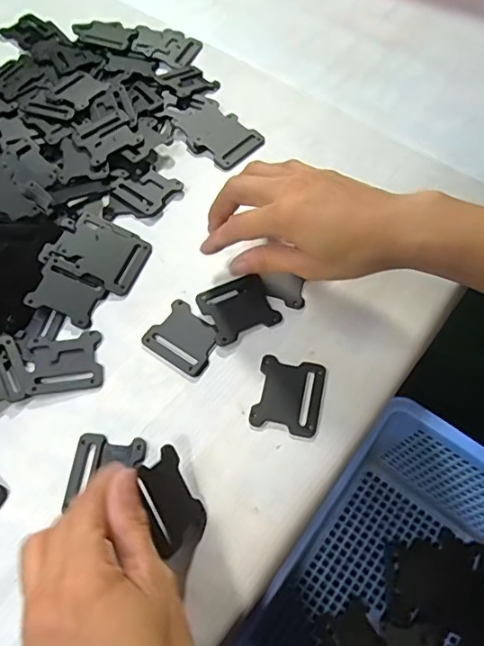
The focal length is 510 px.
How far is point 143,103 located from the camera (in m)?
0.471

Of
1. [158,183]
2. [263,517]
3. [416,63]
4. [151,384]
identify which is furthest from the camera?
[416,63]

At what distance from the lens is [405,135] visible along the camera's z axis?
1.507 feet

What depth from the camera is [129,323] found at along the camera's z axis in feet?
1.225

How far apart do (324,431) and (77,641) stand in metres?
0.181

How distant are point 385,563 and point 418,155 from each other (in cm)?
35.1

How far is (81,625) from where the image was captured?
20.6 centimetres

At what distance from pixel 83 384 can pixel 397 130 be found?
0.347 m

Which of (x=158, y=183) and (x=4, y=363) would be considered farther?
(x=158, y=183)

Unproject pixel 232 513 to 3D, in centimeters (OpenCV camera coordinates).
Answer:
(-0.6, 11.4, 30.8)

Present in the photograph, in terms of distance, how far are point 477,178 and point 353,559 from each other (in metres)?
0.336

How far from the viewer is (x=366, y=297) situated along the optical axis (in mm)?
374

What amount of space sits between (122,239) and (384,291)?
0.203m

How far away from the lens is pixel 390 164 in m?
0.445

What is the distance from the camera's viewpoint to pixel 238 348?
358mm

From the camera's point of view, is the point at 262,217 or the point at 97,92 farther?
the point at 97,92

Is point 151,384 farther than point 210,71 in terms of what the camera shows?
No

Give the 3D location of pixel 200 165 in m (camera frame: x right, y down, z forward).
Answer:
(-0.036, -0.137, 0.446)

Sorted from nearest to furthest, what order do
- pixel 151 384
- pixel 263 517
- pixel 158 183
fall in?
pixel 263 517 → pixel 151 384 → pixel 158 183

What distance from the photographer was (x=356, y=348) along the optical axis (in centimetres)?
35.4

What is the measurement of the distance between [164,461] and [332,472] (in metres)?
0.104

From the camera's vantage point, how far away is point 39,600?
0.709 ft

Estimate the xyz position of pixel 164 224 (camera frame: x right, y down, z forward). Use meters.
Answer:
(-0.063, -0.080, 0.417)
